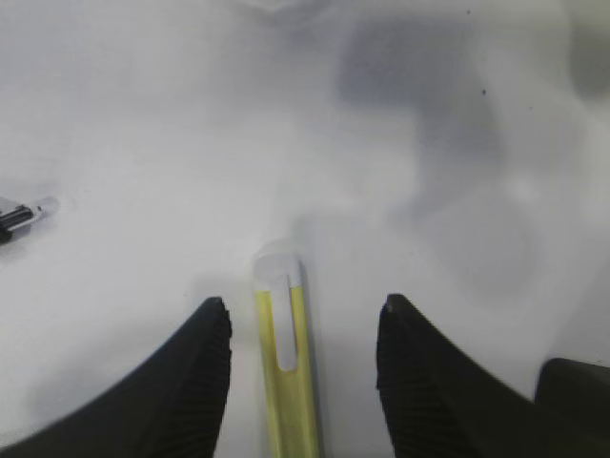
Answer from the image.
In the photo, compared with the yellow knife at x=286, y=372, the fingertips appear higher.
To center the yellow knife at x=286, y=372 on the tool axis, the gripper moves 0.5 cm left and 3.5 cm down.
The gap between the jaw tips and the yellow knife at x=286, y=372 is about 3.8 cm.
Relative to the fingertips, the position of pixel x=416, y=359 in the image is lower.
